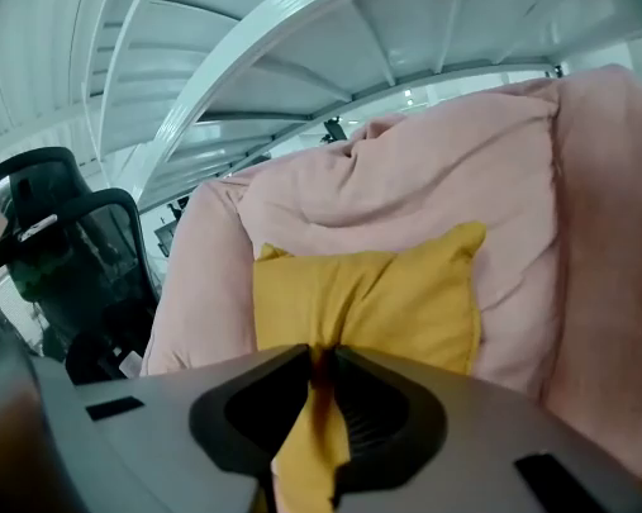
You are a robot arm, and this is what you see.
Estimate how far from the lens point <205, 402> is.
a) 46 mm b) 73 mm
a
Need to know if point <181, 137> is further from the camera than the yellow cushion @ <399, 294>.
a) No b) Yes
b
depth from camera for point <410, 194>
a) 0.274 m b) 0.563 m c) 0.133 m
c
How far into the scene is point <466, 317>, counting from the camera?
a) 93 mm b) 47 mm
a
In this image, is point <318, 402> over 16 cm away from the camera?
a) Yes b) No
b
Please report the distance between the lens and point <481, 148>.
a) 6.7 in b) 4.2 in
b
